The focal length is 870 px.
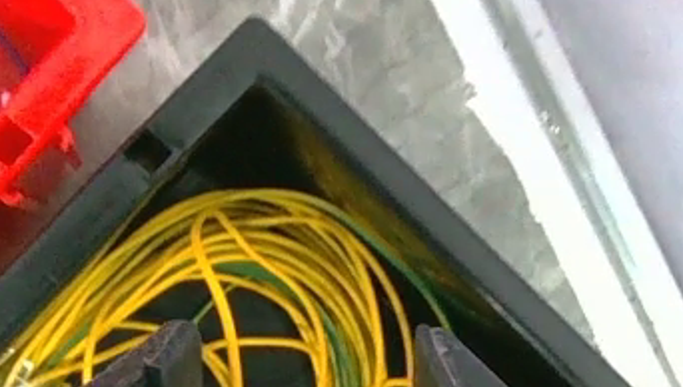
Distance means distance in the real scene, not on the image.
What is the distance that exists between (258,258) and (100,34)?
0.07 meters

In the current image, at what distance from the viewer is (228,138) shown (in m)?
0.18

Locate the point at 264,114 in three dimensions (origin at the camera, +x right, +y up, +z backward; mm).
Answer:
(-16, 16, -178)

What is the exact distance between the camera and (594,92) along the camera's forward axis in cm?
31.8

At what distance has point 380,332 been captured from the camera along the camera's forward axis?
8.58 inches

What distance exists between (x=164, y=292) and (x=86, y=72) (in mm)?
73

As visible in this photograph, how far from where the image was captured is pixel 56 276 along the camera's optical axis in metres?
0.16

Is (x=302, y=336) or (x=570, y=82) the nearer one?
(x=302, y=336)

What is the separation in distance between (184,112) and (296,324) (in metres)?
0.08

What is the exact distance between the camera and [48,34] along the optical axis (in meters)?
0.21

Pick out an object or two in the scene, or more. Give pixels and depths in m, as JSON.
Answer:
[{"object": "black bin", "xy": [518, 334], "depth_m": 0.184}, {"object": "red bin", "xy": [58, 4], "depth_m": 0.165}]

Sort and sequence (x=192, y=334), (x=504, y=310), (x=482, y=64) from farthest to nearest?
(x=482, y=64), (x=504, y=310), (x=192, y=334)

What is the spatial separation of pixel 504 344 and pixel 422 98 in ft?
0.31

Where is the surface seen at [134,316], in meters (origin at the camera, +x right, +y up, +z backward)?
(-0.052, -0.031, -0.214)

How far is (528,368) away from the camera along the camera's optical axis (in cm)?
19.3

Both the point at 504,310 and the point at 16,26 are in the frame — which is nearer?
the point at 504,310

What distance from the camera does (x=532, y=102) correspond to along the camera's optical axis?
0.966ft

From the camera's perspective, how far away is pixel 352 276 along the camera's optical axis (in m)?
0.21
